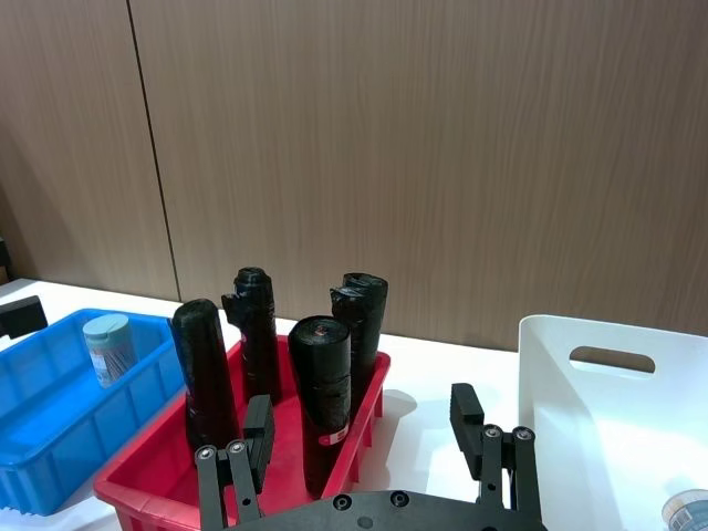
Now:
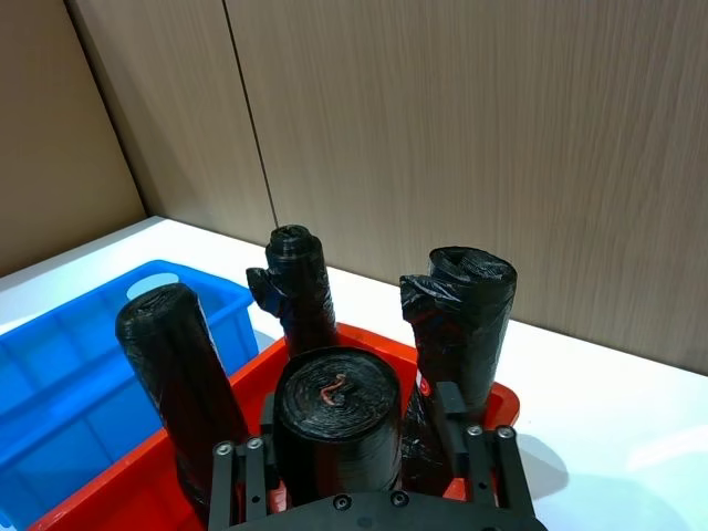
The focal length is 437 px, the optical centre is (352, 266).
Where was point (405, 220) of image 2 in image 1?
[293, 270]
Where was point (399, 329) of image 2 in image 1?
hidden
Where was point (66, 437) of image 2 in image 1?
[80, 430]
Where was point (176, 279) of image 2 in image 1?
[126, 318]
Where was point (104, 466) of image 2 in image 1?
[97, 458]
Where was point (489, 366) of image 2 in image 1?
[376, 335]
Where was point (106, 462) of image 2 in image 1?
[99, 455]
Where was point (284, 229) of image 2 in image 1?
[246, 269]
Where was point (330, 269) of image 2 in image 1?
hidden
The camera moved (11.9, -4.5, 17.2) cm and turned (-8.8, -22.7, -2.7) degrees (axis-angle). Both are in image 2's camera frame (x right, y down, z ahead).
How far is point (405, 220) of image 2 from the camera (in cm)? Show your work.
In image 1: (293, 270)
Lens distortion: small
With the camera's turn undone = (293, 270) rotated by (8.8, 22.7, 2.7) degrees = (471, 202)
Shift in x = 471 - 405 = 66 px
Pixels from centre = 471 - 352 = 119 px
Depth = (focal length · move right - pixels from centre · move ahead) / shift = (437 · 11.9 - 119 · 17.2) / 66 = (5200.3 - 2046.8) / 66 = 3153.5 / 66 = 47.8 cm
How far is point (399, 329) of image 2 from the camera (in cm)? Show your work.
In image 1: hidden, so can't triangulate
Depth by eye ≈ 44.7 cm
